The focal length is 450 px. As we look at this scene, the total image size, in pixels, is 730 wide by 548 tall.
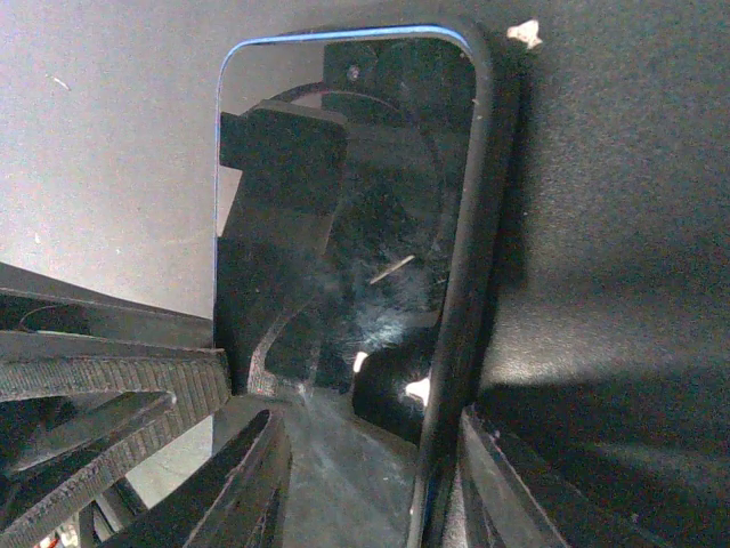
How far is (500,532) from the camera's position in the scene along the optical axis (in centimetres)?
7.0

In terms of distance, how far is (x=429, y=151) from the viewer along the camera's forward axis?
0.269 ft

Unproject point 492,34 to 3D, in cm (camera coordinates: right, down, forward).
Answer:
(2.5, -4.5, 8.4)

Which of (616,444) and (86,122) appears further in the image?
(86,122)

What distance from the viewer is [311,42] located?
0.096 metres

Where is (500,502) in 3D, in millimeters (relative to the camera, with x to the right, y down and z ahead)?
(22, 35, 68)

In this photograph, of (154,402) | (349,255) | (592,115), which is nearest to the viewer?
(592,115)

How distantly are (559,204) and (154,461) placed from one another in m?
0.231

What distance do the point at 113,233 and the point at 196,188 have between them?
0.090m

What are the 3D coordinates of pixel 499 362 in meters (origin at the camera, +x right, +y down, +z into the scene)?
(0.028, 0.018, 0.091)

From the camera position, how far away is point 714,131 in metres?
0.064

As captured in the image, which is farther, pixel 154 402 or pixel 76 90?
pixel 76 90

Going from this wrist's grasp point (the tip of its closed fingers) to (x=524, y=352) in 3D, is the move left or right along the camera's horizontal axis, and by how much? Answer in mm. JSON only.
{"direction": "right", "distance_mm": 29}

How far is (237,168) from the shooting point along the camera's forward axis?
0.383ft

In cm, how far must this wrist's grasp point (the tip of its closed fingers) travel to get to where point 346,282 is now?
3.2

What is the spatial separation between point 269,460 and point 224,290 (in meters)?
0.060

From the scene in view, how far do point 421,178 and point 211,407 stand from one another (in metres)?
0.083

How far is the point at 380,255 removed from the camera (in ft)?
0.301

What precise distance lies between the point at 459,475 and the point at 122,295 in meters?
0.196

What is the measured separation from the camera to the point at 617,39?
70 mm

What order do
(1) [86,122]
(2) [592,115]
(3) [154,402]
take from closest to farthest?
(2) [592,115] → (3) [154,402] → (1) [86,122]

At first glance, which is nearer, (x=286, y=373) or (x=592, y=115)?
(x=592, y=115)

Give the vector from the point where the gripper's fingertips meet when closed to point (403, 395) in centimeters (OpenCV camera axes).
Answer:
(0.6, -0.9, -0.4)

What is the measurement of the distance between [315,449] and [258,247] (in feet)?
0.174

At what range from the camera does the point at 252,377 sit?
0.122 m

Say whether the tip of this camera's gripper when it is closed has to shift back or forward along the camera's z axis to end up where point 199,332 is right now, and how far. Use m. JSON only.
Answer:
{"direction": "forward", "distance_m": 0.037}

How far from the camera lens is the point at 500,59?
0.250 ft
